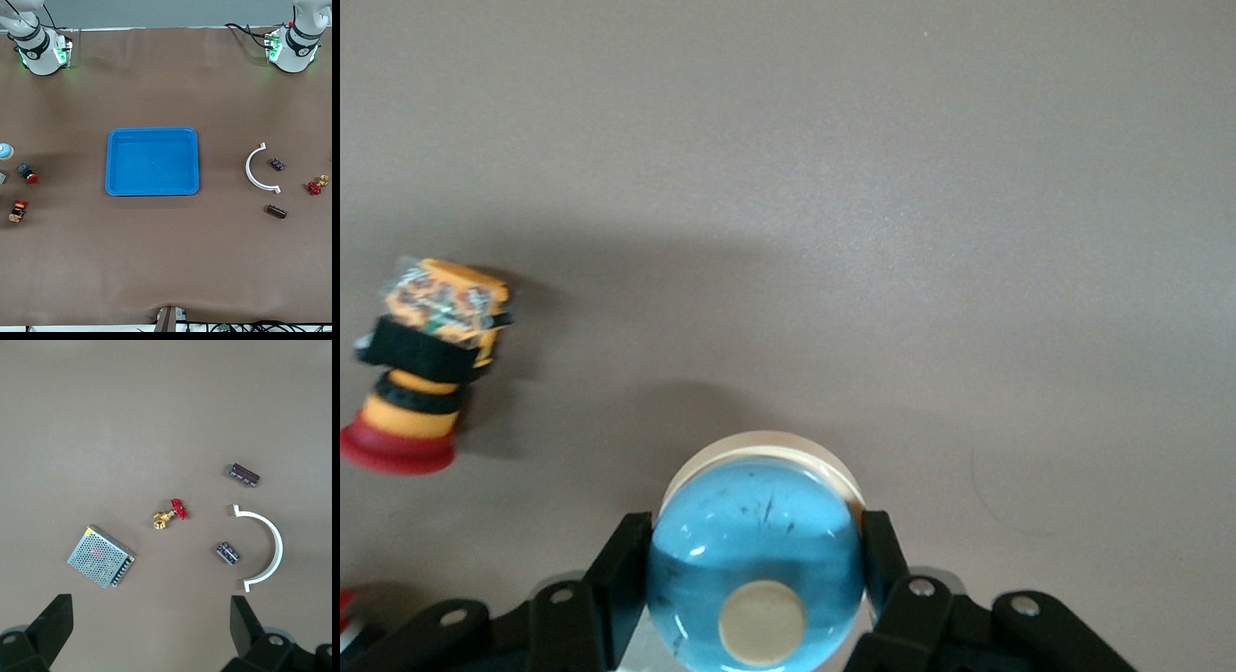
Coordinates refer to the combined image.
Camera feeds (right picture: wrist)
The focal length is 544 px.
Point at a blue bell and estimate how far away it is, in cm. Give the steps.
Position in the image: (756, 554)
Endpoints: (648, 551), (862, 551)
Size in the image = 862 - 648 = 214 px
Real size ~ 5.4 cm
Distance = focal length * real size / size in the image = 544 * 5.4 / 214 = 13.7 cm
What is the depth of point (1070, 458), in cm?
25.9
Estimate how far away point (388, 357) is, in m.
0.190
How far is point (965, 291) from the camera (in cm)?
23.9
